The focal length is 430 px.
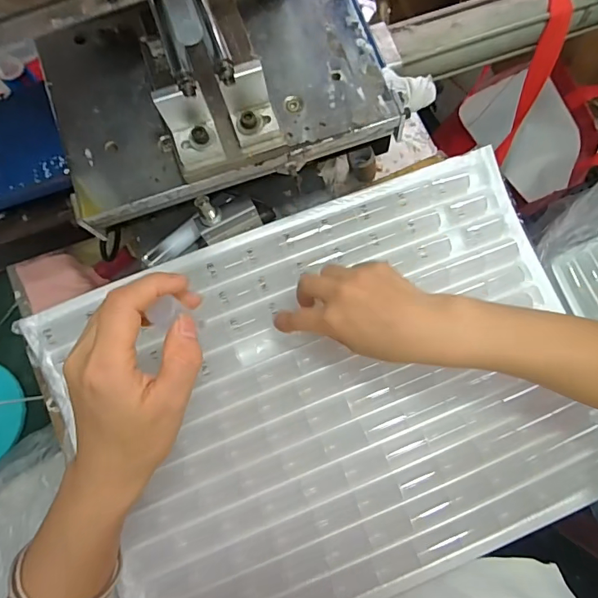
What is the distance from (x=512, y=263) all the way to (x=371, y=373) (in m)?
0.173

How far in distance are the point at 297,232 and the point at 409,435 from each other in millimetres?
212

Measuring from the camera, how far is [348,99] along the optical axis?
0.348m

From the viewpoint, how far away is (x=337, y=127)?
1.125 feet

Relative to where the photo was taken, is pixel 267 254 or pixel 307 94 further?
pixel 267 254

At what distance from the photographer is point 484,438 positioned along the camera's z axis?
0.360 meters

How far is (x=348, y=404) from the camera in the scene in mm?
381

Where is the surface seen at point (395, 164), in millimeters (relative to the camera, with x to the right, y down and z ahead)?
(127, -173, 566)

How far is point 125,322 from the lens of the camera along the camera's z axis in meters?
0.225

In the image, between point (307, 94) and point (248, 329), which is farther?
point (248, 329)

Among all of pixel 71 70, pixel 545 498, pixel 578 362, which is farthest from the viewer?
pixel 71 70

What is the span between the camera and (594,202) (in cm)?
56.7

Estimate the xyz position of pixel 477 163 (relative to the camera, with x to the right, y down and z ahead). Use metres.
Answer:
(0.177, -0.132, 0.420)

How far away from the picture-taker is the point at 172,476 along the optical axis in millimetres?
374

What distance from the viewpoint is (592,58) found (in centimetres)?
64.5

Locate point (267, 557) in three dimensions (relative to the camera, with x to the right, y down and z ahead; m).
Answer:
(-0.026, 0.218, 0.353)

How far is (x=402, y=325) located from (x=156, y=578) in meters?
0.294

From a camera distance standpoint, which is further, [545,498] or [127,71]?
[127,71]

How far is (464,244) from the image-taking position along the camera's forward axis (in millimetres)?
414

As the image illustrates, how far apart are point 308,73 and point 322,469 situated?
0.326m

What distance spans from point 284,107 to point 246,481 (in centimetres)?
30.8

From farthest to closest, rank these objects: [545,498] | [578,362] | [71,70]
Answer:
[71,70]
[545,498]
[578,362]

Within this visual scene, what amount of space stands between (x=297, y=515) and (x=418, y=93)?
376 millimetres
